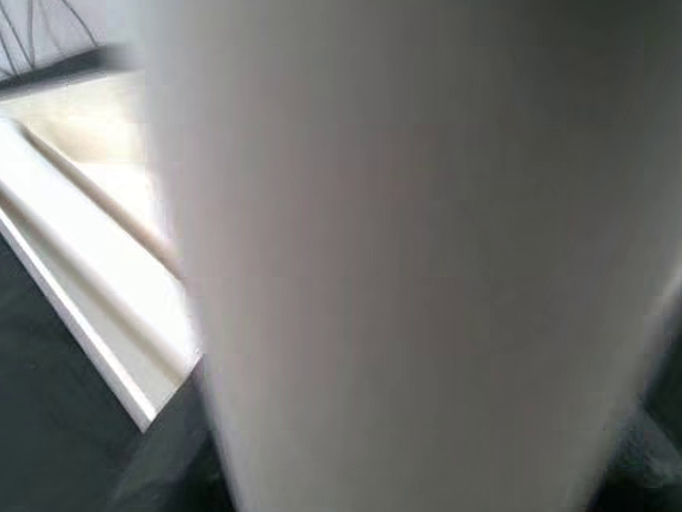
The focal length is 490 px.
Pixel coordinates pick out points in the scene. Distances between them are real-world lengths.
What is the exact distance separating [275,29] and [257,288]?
0.097 feet

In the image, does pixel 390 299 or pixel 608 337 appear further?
pixel 608 337

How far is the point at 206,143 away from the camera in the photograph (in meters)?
0.06

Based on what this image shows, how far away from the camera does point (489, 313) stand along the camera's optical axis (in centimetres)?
5.3

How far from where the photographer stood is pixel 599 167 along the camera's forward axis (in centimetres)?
6.4

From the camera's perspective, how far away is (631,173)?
2.98 inches

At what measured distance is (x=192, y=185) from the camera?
64 millimetres

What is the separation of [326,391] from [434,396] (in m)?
0.01

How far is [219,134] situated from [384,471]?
1.79 inches

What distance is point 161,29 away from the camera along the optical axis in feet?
0.19

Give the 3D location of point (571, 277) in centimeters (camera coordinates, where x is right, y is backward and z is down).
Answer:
(2.9, -6.1, 0.3)

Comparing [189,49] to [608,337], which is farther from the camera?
[608,337]

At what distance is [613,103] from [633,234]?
2.08 inches

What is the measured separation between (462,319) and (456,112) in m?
0.02

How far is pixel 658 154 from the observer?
0.255ft

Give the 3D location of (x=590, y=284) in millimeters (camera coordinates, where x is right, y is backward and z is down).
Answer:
(35, -67, 4)

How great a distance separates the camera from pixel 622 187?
0.246ft

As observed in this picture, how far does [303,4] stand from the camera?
0.05 m

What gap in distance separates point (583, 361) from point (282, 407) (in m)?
0.04

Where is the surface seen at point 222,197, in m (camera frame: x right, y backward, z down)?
(-0.015, -0.060, -0.007)
